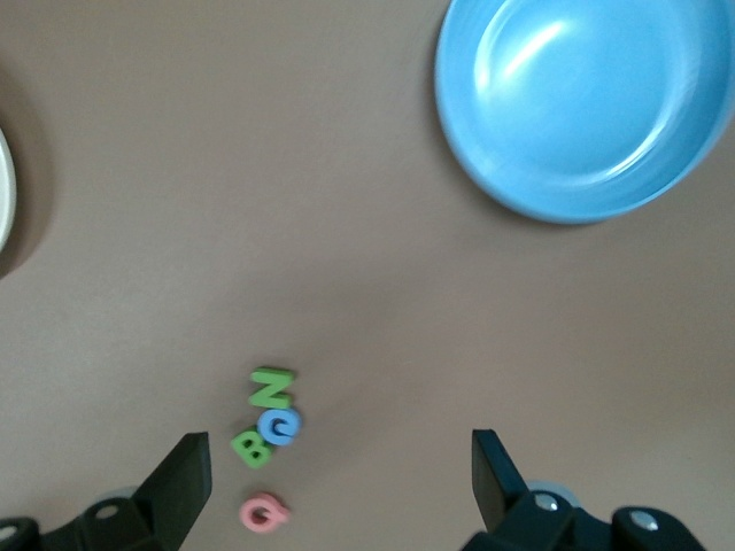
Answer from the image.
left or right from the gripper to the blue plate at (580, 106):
right
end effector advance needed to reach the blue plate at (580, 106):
16.3 cm
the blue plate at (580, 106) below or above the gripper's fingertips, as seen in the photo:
above
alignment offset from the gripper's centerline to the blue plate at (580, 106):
right by 16.0 cm; up by 16.2 cm
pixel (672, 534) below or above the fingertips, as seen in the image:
below
